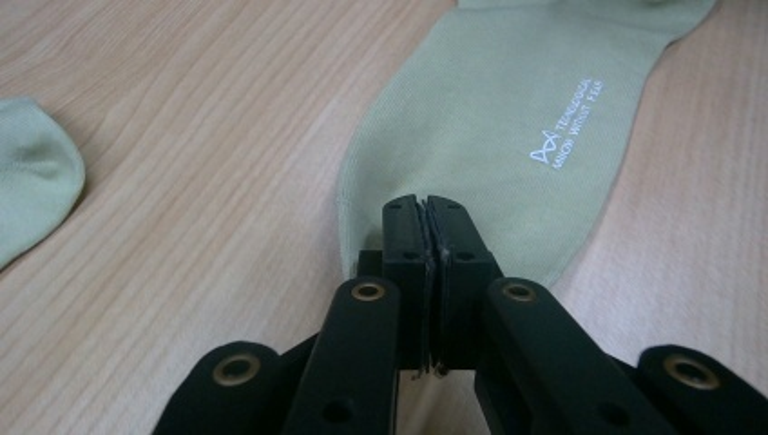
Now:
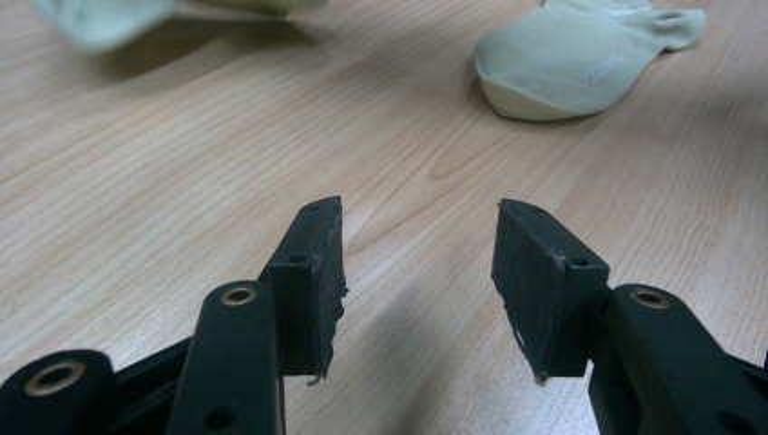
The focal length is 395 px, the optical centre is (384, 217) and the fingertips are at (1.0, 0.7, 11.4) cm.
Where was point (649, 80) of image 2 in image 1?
[651, 113]
